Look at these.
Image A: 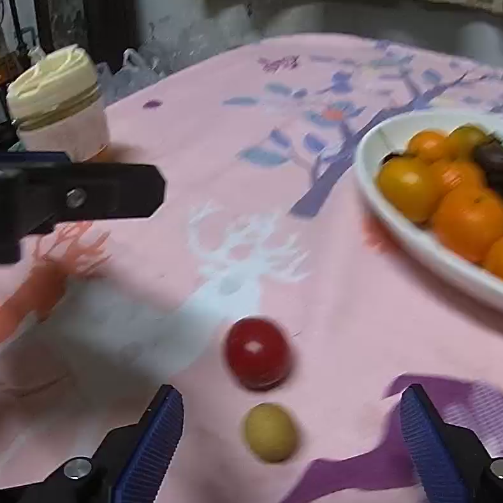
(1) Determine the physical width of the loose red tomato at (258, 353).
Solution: 29 mm
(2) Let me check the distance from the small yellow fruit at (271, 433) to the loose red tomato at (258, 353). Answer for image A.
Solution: 35 mm
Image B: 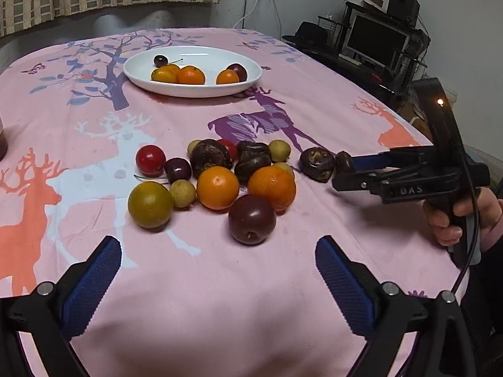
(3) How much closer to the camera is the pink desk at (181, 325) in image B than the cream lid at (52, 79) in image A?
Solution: 88 mm
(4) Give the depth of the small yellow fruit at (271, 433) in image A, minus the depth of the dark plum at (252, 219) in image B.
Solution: -31 mm
